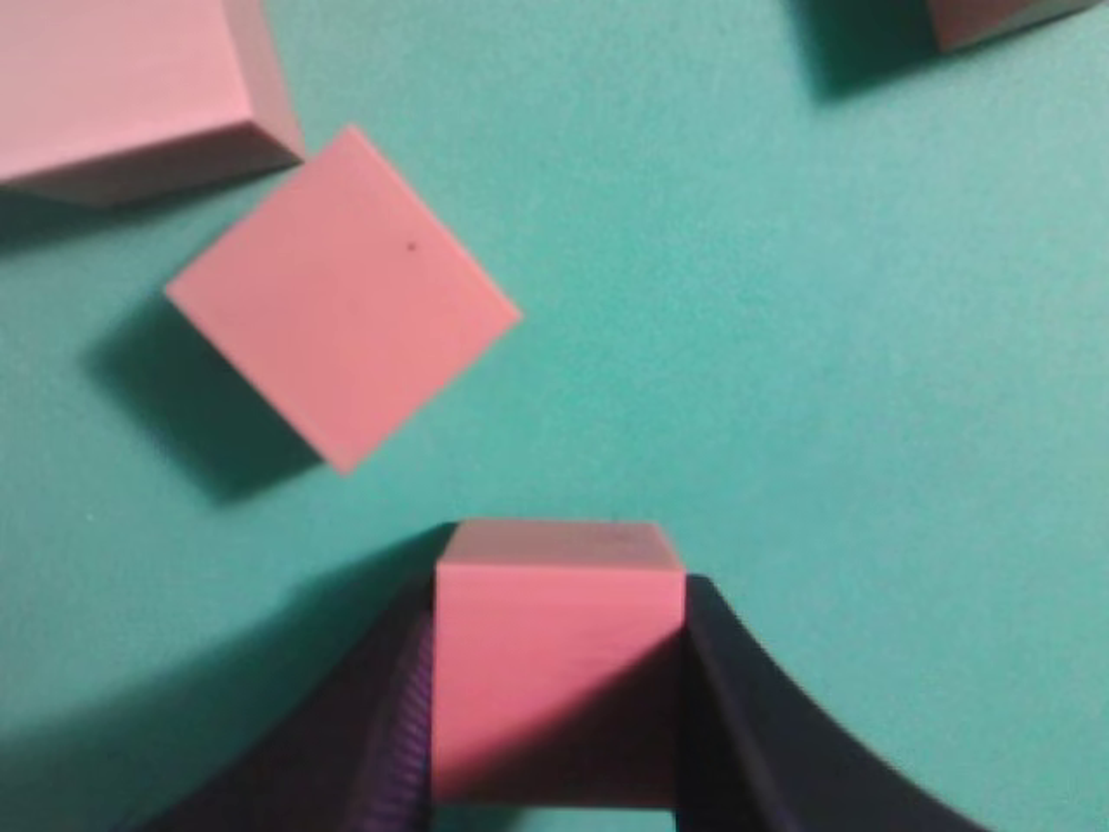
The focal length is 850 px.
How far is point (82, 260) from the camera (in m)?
0.127
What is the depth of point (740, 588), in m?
0.140
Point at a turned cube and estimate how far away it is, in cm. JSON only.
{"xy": [342, 295], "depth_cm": 10.1}
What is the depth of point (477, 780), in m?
0.107
